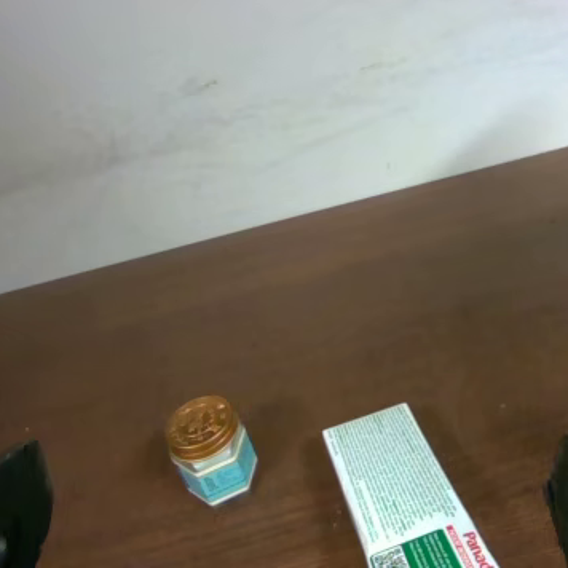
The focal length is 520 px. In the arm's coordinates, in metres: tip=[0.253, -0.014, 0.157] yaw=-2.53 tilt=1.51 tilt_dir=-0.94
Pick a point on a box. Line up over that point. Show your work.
Box: at (410, 519)
Where the gripper would land: below the picture
Gap right in the picture ≈ 0.018 m
Gap up in the picture ≈ 0.079 m
Picture right, in the arm's axes = (cos(yaw), sin(yaw)) = (cos(-2.53), sin(-2.53)) = (-0.819, -0.574)
Picture up, in the arm's axes = (-sin(yaw), cos(yaw)) = (0.574, -0.819)
Move = gap right * picture right + gap up * picture up = 0.018 * (-0.819, -0.574) + 0.079 * (0.574, -0.819) = (0.031, -0.075) m
New position = tip + move = (0.253, -0.014) + (0.031, -0.075) = (0.284, -0.089) m
Distance to move = sqrt(0.031^2 + (-0.075)^2) = 0.081 m
Lined up already (within 0.02 m)? 0.081 >= 0.02, so no
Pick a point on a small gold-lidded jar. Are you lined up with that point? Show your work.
Small gold-lidded jar: at (205, 433)
Where the gripper would land: below the picture
Gap right in the picture ≈ -0.082 m
Gap up in the picture ≈ 0.136 m
Picture right, in the arm's axes = (cos(yaw), sin(yaw)) = (cos(-2.53), sin(-2.53)) = (-0.819, -0.574)
Picture up, in the arm's axes = (-sin(yaw), cos(yaw)) = (0.574, -0.819)
Move = gap right * picture right + gap up * picture up = -0.082 * (-0.819, -0.574) + 0.136 * (0.574, -0.819) = (0.145, -0.064) m
New position = tip + move = (0.253, -0.014) + (0.145, -0.064) = (0.398, -0.078) m
Distance to move = sqrt(0.145^2 + (-0.064)^2) = 0.158 m
Lined up (within 0.02 m)? 0.158 >= 0.02, so no
